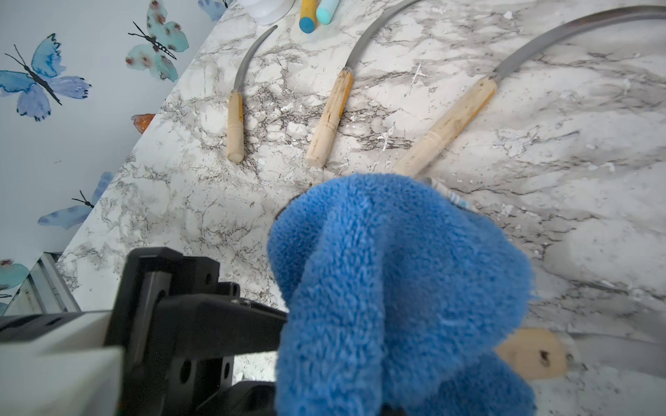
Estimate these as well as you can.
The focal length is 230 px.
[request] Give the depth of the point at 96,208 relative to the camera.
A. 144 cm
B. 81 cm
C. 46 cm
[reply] C.
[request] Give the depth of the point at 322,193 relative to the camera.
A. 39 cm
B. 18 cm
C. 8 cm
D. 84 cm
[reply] C.
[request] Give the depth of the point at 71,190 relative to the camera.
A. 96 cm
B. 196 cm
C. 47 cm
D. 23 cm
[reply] C.
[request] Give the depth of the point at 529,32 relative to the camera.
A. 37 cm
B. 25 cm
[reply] B.
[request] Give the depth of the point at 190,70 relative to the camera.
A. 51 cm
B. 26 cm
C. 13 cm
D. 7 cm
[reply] A.
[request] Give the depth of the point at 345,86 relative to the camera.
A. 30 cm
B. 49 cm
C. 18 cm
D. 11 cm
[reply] A.
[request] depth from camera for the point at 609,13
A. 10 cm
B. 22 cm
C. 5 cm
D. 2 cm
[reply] B.
